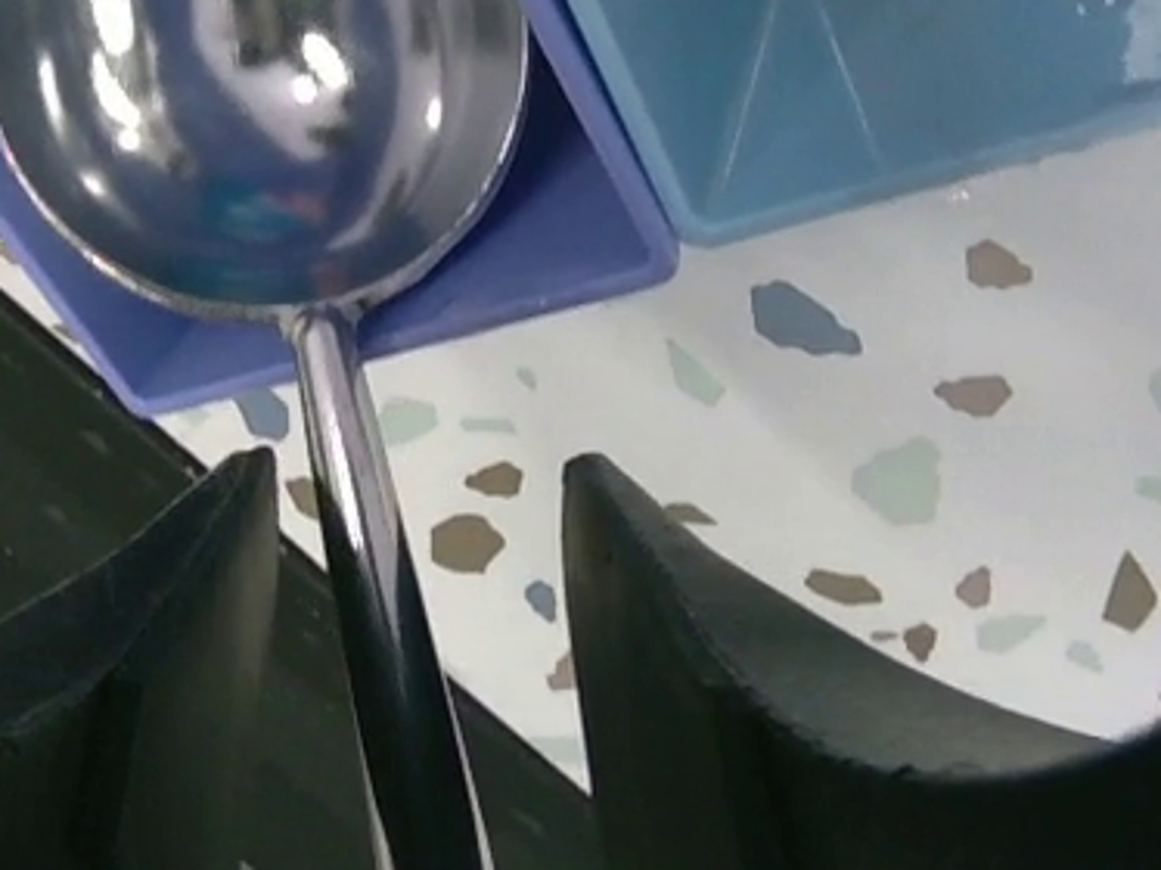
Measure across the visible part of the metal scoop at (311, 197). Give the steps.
True size ≈ 4.5 cm
Endpoints: (127, 288), (526, 92)
Size in the image = √((526 - 127)² + (288 - 92)²) = 445 px
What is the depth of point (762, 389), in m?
0.207
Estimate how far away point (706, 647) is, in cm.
8.7
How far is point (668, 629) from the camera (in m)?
0.091
